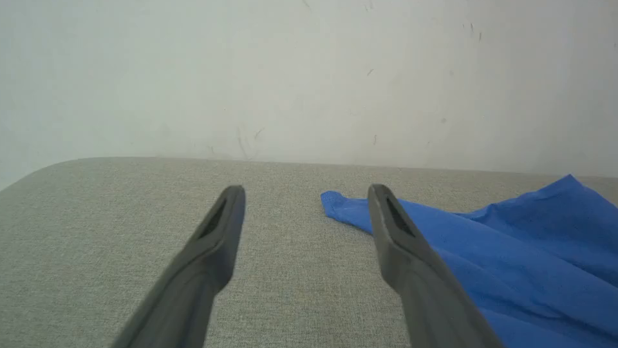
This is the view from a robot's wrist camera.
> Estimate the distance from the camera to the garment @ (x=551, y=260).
The depth is 0.248m.
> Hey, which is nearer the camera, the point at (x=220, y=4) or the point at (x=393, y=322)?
That's the point at (x=393, y=322).
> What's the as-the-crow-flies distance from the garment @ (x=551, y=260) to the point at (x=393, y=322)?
About 0.136m apart.
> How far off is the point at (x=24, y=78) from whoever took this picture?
Maybe 0.562m.
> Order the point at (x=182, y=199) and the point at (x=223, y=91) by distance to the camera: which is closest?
The point at (x=182, y=199), by the look of it.
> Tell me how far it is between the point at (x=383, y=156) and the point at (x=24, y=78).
roughly 0.685m
